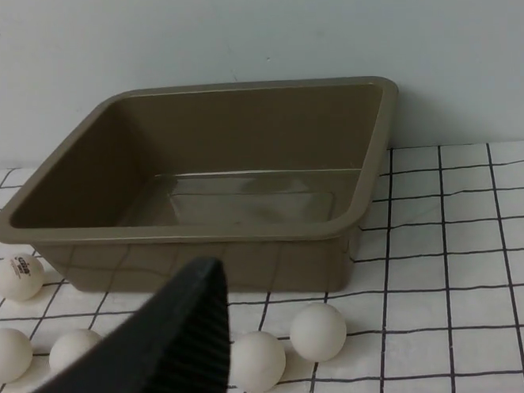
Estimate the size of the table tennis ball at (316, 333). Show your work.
Real size ≈ 3.9 cm
Edges: (298, 352), (339, 312)
Apparent size = sqrt((339 - 298)^2 + (352 - 312)^2) = 57 px
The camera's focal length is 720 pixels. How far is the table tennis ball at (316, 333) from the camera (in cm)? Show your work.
Depth = focal length * real size / apparent size = 720 * 3.9 / 57 = 49.3 cm
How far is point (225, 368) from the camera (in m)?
0.11
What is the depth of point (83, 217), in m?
0.65
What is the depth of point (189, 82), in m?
0.73
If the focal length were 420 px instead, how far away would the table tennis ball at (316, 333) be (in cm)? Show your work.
Depth = focal length * real size / apparent size = 420 * 3.9 / 57 = 28.7 cm
